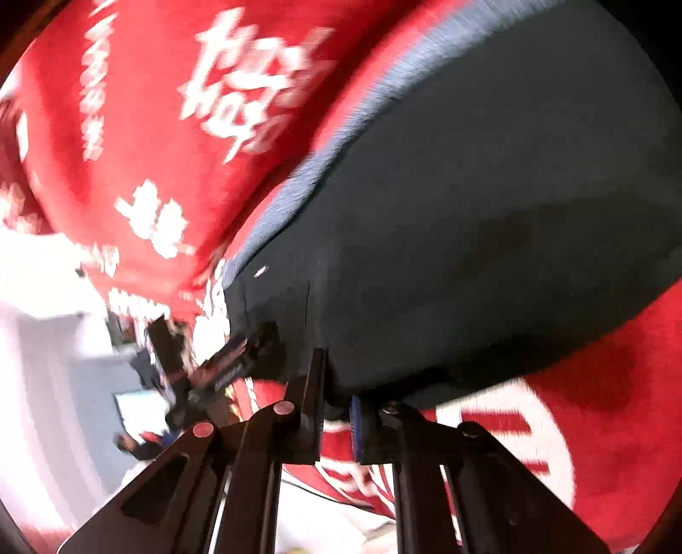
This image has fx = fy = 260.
Please tell me the depth of the surface at (176, 370) as seen from the camera. Answer in inches.
Answer:
8.9
Please tell me the depth of the surface at (357, 150) as seen from the camera. Answer in inches.
Answer:
6.4
Please tell me the depth of the surface at (259, 135) as seen from the camera. Answer in inches.
Answer:
9.2
